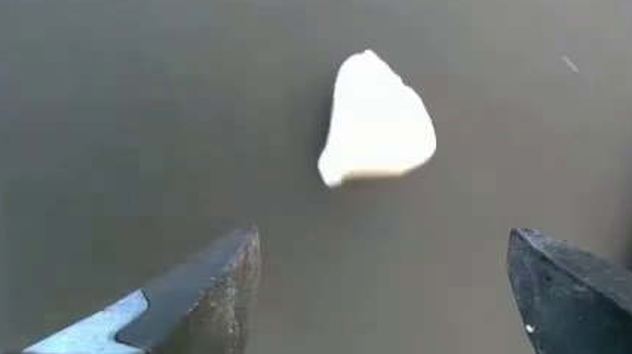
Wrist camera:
* **the white garlic bulb at x=376, y=123 z distance from camera:** 15.2 centimetres
* **camera-to-point at x=57, y=39 distance:** 13.8 centimetres
* **the point at x=533, y=323 observed depth:** 8.7 centimetres
* **estimated depth of the point at x=37, y=328:** 14.4 centimetres
* **depth at the point at x=349, y=97:** 15.5 centimetres
* **the point at x=310, y=126 depth from viewpoint:** 16.1 centimetres
* **depth of the point at x=258, y=218:** 15.9 centimetres
* **depth to the point at x=551, y=172:** 18.9 centimetres
